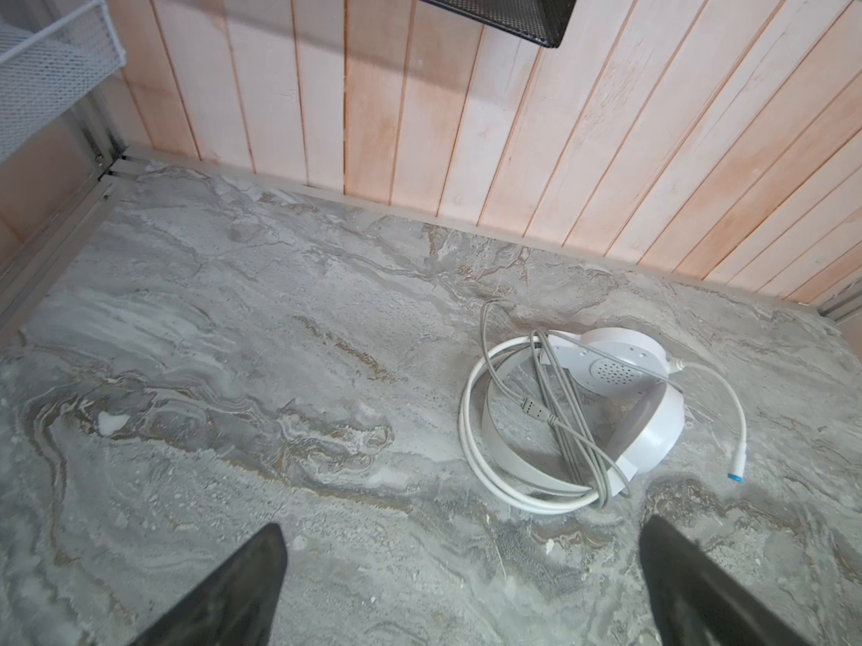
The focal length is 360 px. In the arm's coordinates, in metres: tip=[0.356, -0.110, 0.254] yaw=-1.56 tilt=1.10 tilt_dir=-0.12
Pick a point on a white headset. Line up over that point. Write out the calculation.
White headset: at (627, 391)
Where the gripper would land: (381, 589)
Error right in the picture ≈ 0.251 m
Error up in the picture ≈ 0.172 m
Picture right, in the arm's axes = (cos(yaw), sin(yaw)) = (cos(-1.56), sin(-1.56)) = (0.011, -1.000)
Picture up, in the arm's axes = (-sin(yaw), cos(yaw)) = (1.000, 0.011)
Move = error right * picture right + error up * picture up = 0.251 * (0.011, -1.000) + 0.172 * (1.000, 0.011) = (0.175, -0.249) m
Goal = tip + move = (0.356, -0.110) + (0.175, -0.249) = (0.531, -0.359) m
Length of the move = sqrt(0.175^2 + (-0.249)^2) = 0.304 m
Lined up before moving (within 0.02 m)? 0.304 >= 0.02, so no
